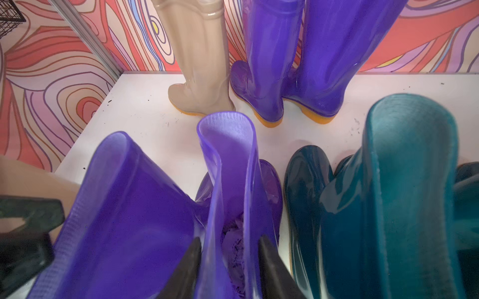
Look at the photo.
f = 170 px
left or right from the gripper to the beige boot at [192, 19] - Left
left or right from the gripper to the purple boot at [346, 26] - Right
the purple boot at [346, 26] vertical alignment error from the gripper's centerline, hand camera - 13.2 cm up
